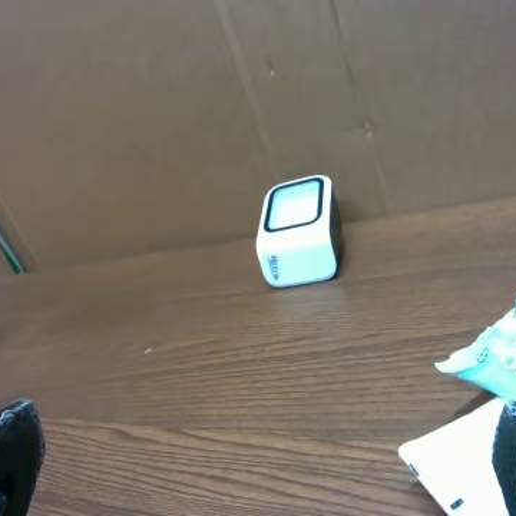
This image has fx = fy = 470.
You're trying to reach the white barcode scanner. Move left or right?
right
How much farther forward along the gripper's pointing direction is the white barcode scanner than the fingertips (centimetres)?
41.4 cm
